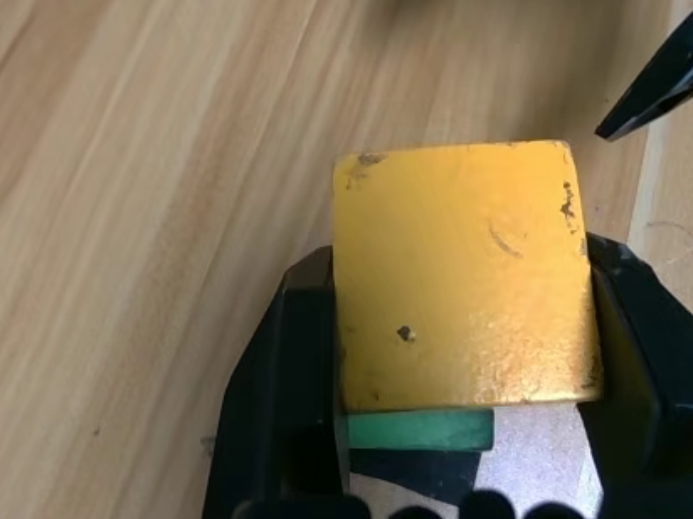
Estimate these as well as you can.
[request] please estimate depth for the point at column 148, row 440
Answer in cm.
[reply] 22.1
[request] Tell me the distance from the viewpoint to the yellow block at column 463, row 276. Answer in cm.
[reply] 10.5
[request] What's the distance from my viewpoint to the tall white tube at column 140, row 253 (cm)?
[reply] No tall white tube in view.
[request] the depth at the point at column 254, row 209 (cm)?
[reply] 24.3
